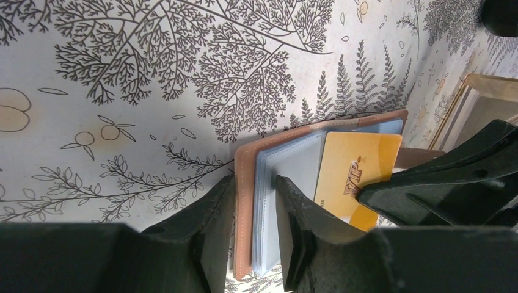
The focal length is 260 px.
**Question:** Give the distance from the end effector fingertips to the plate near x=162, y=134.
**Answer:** I don't see a plate.

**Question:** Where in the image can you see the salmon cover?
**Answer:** x=247, y=184

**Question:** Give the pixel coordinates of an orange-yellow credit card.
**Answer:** x=354, y=177

